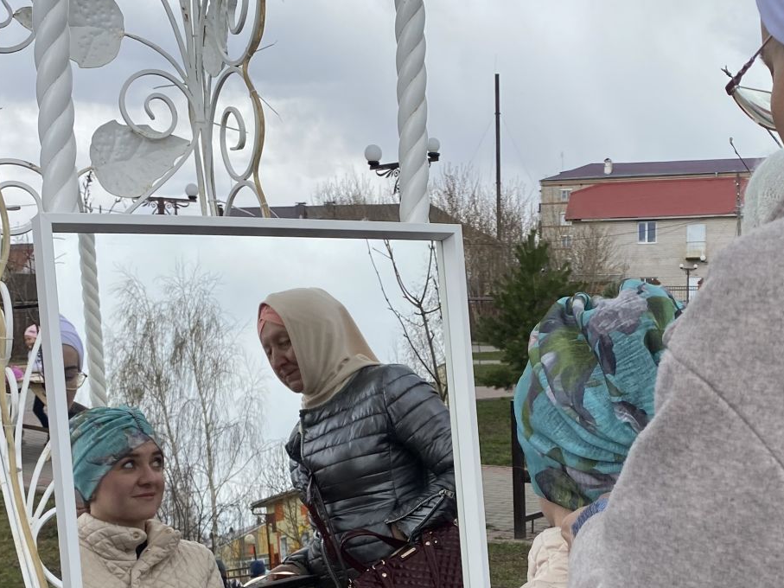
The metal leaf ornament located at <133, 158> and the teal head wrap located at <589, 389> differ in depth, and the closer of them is the teal head wrap.
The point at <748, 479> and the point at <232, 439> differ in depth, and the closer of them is the point at <748, 479>.
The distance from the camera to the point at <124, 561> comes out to 2.41 m.
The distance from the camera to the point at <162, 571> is 2.45 m.
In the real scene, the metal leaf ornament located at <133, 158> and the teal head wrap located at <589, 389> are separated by 0.96 m, point to point.
